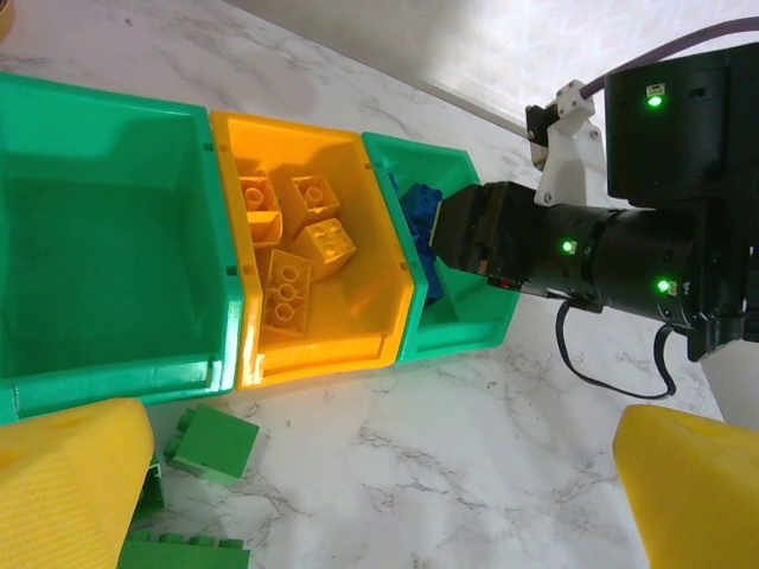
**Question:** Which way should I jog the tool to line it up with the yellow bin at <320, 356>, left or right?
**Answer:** left

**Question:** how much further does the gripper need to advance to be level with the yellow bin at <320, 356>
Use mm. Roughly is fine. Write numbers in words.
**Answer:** one hundred seventy-five millimetres

